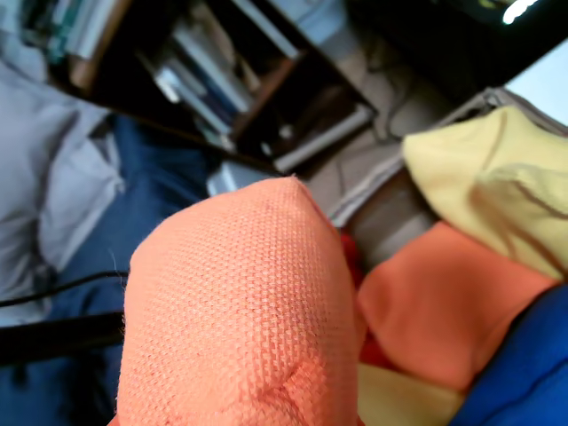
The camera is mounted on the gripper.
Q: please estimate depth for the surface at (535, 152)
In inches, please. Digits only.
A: 4.1
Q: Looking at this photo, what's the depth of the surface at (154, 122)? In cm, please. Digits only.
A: 58.6
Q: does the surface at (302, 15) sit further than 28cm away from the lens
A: yes
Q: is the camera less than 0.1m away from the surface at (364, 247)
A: no
